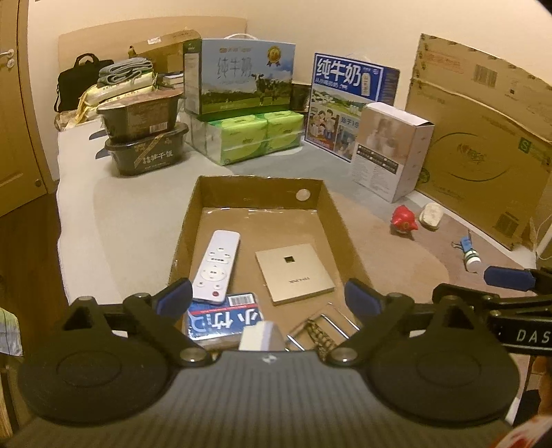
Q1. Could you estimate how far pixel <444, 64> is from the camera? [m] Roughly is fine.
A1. 0.40 m

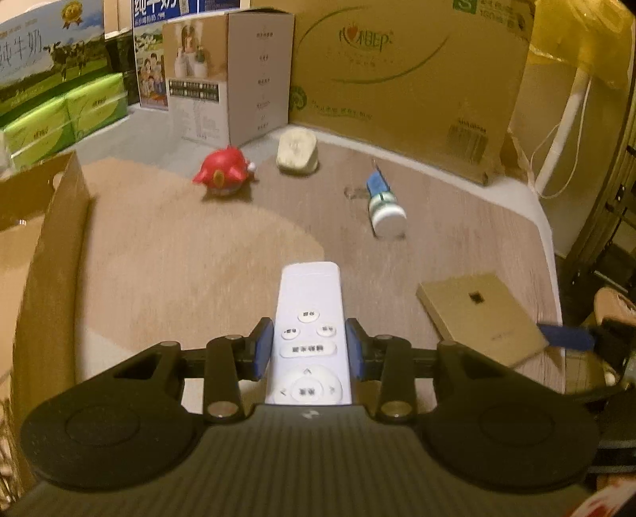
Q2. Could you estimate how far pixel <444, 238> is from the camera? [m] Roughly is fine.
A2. 0.27 m

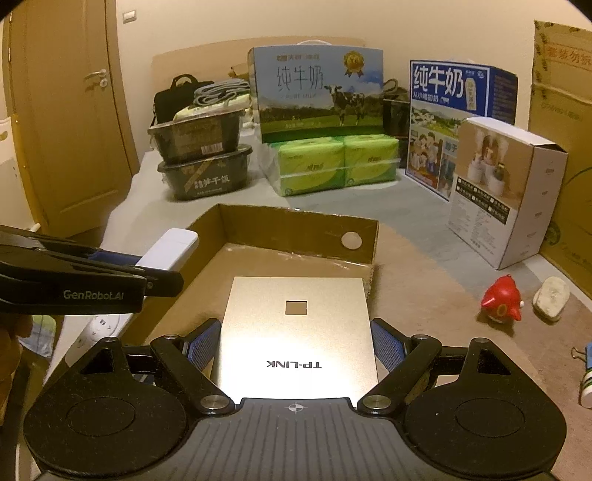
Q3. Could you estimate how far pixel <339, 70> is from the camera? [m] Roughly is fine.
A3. 0.45 m

